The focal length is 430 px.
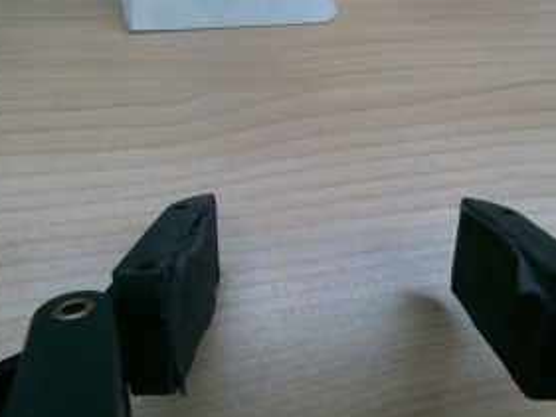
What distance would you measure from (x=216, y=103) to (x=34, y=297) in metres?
0.079

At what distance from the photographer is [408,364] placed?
100 mm

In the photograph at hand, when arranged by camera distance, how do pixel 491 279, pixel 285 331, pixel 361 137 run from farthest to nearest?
pixel 361 137
pixel 285 331
pixel 491 279

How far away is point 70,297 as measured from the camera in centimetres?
6.7

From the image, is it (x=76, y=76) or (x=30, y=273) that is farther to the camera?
(x=76, y=76)

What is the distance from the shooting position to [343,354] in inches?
3.94

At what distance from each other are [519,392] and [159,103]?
0.430 ft

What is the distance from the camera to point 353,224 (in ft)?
0.397

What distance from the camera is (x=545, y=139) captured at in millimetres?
146

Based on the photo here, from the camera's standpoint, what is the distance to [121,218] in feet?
0.385

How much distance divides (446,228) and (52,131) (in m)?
0.122

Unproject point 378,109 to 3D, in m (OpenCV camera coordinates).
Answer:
(0.035, -0.035, 0.149)

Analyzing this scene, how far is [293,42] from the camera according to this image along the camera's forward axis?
0.546 feet

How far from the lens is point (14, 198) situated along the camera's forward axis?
0.389ft

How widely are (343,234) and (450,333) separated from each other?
0.121 ft

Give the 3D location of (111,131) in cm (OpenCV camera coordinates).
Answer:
(-5.1, -2.4, 13.4)

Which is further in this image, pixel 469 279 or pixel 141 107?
pixel 141 107

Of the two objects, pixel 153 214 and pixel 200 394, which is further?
pixel 153 214

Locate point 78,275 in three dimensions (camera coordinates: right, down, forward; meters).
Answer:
(-0.049, 0.017, 0.107)

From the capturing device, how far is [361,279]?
11.1cm

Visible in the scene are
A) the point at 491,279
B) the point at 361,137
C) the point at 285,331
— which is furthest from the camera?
the point at 361,137

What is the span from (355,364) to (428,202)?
0.179 feet

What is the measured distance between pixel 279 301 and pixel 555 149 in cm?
11.1
